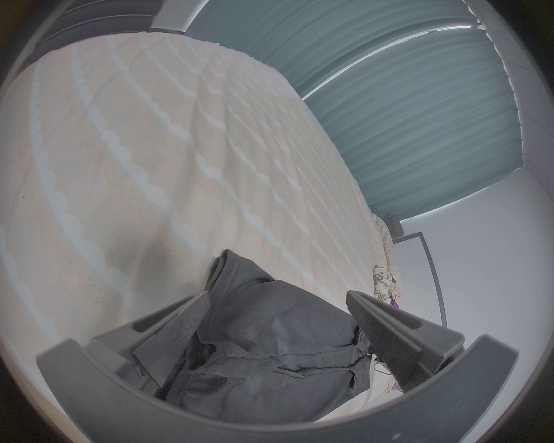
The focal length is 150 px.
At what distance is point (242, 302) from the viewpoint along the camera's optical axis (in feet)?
0.450

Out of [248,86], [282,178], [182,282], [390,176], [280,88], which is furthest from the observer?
[390,176]

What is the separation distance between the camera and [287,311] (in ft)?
0.567

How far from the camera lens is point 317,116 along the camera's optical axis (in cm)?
122.6

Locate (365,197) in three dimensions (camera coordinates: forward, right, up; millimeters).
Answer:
(1665, 1094, 292)

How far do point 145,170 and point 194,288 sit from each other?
5.01 inches

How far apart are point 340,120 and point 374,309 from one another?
63.15 inches

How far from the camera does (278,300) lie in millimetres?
167

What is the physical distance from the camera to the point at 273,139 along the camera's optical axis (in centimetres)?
33.4

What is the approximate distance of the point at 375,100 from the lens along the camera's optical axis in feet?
3.101

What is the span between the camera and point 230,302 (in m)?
0.130

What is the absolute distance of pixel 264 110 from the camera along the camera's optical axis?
362 millimetres

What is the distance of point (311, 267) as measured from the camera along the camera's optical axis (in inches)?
10.74

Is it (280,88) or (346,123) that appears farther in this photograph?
(346,123)

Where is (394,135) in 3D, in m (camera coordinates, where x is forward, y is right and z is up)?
(1.083, 1.128, 0.825)

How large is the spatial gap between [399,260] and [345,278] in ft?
4.889

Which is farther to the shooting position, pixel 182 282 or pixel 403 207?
pixel 403 207

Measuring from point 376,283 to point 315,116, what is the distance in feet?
4.775

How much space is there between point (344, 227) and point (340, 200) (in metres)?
0.130

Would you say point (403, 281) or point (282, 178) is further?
point (403, 281)

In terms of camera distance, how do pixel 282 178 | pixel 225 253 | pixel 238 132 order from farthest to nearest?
pixel 282 178, pixel 238 132, pixel 225 253

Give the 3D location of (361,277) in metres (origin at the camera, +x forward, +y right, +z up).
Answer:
(0.494, 0.317, -0.209)

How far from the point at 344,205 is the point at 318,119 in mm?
1125
